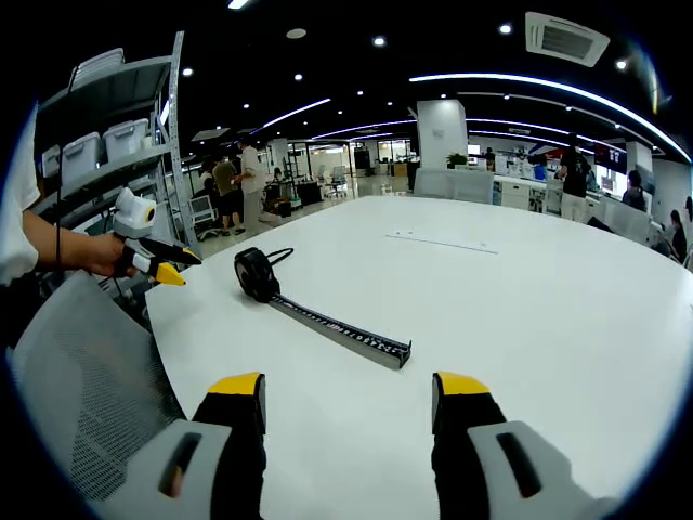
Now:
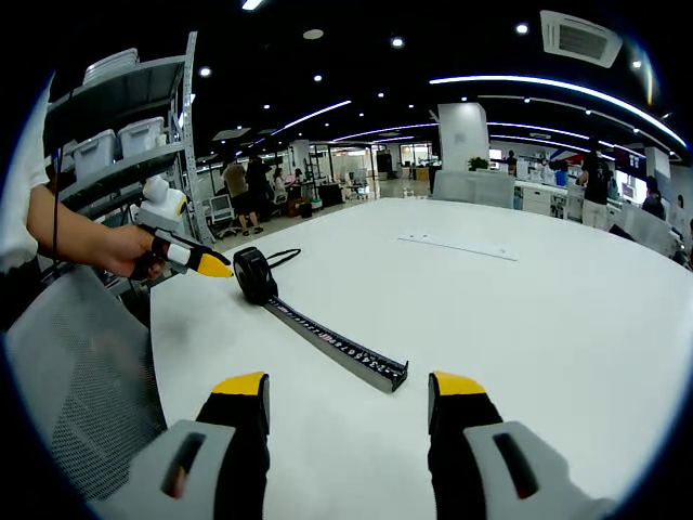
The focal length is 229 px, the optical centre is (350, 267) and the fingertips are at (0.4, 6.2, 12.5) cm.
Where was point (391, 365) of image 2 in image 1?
[396, 346]
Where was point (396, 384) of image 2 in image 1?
[403, 360]
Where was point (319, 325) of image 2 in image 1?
[326, 317]
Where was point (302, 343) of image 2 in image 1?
[310, 335]
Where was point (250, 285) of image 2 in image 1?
[253, 284]
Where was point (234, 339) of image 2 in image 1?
[240, 336]
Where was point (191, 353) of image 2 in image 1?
[199, 352]
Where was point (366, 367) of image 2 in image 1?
[375, 349]
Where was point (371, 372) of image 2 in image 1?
[380, 352]
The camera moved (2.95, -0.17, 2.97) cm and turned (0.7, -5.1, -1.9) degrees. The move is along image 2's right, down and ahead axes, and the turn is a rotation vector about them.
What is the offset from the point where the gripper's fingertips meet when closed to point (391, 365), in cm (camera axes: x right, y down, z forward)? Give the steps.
Same point in image 1: (396, 346)
Lens distortion: small
Corrected for the turn = (396, 346) rotated by (-0.7, 5.1, 1.9) degrees = (415, 353)
Parallax in x = 415 - 391 = 24 px
Pixels from centre = 415 - 350 = 65 px
Depth = (focal length * move right - pixels from centre * move ahead) / parallax = (229 * 2.95 - 65 * 2.97) / 24 = (675.55 - 193.05) / 24 = 482.5 / 24 = 20.1 cm
Right of the camera: about 3.9 cm
Down from the camera: about 9.3 cm
From the fingertips = (right, down, depth) - fingertips = (3.9, 9.3, 20.1) - (0.4, 6.2, 12.5) = (3.5, 3.1, 7.6) cm
Is that point where the fingertips would close? no
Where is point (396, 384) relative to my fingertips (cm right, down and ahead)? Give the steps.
Same point in image 1: (403, 360)
Lens distortion: large, but it has little effect on this depth
Corrected for the turn = (403, 360) rotated by (-0.7, 5.1, 1.9) degrees = (422, 368)
Parallax in x = 422 - 396 = 26 px
Pixels from centre = 422 - 350 = 72 px
Depth = (focal length * move right - pixels from centre * move ahead) / parallax = (229 * 2.95 - 72 * 2.97) / 26 = (675.55 - 213.84) / 26 = 461.71 / 26 = 17.8 cm
Right of the camera: about 4.0 cm
Down from the camera: about 10.1 cm
From the fingertips = (right, down, depth) - fingertips = (4.0, 10.1, 17.8) - (0.4, 6.2, 12.5) = (3.6, 3.9, 5.3) cm
Is that point where the fingertips would close? no
